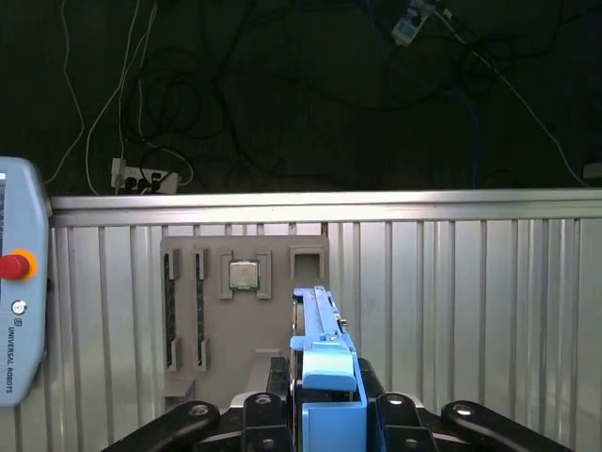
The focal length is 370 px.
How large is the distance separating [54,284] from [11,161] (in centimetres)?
15.5

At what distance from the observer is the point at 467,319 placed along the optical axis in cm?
47.1

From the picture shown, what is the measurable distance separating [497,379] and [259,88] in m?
1.130

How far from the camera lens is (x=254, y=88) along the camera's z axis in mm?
1281

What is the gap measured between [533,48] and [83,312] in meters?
1.543

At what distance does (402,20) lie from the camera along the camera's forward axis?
1265mm

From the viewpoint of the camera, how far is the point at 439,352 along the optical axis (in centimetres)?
47.3

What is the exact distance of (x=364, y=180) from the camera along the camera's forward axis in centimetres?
129.9

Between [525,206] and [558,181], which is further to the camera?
[558,181]

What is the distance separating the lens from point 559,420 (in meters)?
0.478

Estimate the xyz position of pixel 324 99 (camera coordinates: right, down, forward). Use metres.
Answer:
(0.079, -0.455, 1.284)

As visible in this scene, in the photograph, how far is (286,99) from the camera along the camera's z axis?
4.209ft

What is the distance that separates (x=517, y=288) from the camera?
0.470m

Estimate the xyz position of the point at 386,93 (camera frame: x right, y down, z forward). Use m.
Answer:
(0.295, -0.476, 1.285)

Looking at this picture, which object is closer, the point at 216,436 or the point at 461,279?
the point at 216,436

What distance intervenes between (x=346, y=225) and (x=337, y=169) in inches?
33.83

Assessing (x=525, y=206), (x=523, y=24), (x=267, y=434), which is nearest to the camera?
(x=267, y=434)

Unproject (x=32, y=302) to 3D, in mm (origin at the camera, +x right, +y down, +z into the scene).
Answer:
(-316, 84, 432)

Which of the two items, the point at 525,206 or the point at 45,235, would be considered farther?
the point at 525,206

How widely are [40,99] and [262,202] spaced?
1275mm

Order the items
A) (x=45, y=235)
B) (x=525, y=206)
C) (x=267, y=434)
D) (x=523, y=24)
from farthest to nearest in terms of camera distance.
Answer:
(x=523, y=24) → (x=525, y=206) → (x=45, y=235) → (x=267, y=434)

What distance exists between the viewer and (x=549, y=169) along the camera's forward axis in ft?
4.302

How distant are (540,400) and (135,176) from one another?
123.8 cm
